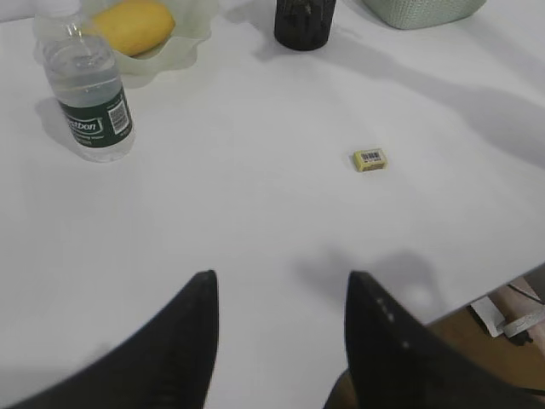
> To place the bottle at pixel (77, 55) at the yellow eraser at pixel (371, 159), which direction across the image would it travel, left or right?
right
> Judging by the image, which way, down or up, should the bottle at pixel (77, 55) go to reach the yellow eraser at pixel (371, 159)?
down
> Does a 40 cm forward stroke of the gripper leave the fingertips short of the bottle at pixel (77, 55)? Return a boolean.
False
